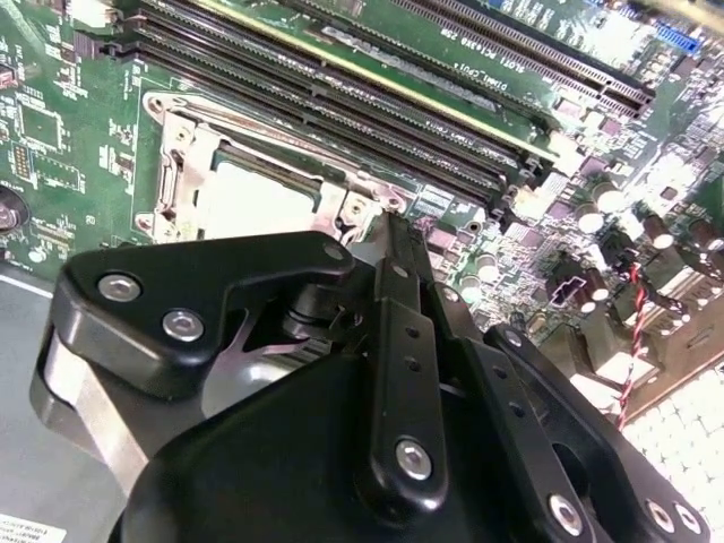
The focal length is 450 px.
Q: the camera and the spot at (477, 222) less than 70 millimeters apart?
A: No.
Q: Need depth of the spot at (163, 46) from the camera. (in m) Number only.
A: 0.148
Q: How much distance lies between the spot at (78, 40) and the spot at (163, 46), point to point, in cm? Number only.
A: 2.4
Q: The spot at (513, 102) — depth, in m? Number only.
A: 0.140
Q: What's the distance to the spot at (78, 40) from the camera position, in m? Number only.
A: 0.134
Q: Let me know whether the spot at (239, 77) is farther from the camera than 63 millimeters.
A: Yes.
